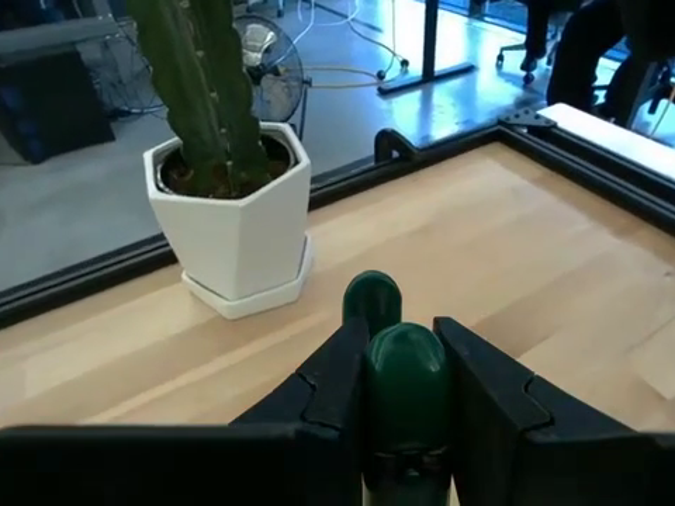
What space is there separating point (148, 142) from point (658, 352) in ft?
8.74

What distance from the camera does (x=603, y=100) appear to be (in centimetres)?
218.1

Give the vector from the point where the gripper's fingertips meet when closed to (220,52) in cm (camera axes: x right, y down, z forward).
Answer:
(-9.5, -15.8, 20.8)

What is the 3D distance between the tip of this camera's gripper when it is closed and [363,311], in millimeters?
14

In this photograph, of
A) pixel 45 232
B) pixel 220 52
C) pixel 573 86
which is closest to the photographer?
pixel 220 52

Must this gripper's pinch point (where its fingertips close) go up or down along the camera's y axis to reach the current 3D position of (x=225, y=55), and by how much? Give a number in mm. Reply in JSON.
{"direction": "up", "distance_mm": 158}

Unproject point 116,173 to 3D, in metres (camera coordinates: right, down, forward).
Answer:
(-1.118, -0.402, 2.341)

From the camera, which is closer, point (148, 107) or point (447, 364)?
point (447, 364)

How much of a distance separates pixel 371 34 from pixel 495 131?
11.539 feet

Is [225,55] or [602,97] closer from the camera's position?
[225,55]

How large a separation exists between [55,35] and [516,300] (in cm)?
278.8

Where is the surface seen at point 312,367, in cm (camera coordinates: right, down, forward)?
(-0.4, 1.9, 7.7)

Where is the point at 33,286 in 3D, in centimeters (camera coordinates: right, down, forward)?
(-30.9, 3.4, 47.1)

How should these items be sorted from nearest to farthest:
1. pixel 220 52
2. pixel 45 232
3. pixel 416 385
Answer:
pixel 416 385
pixel 220 52
pixel 45 232

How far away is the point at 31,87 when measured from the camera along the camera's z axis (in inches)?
89.91

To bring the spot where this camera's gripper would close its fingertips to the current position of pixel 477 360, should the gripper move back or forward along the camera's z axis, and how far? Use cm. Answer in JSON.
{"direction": "back", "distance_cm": 3.0}

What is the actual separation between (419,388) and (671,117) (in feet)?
9.86

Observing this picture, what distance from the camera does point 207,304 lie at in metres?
0.45

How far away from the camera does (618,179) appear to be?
21.39 inches

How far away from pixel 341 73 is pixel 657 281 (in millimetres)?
3094

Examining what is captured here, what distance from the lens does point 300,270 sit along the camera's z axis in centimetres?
44.2

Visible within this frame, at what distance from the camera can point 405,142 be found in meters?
0.61

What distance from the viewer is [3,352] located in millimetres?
423

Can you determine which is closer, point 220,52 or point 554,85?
point 220,52

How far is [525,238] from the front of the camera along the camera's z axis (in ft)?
1.62

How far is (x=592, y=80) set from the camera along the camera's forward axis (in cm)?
218.6

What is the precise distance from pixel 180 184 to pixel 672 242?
504mm
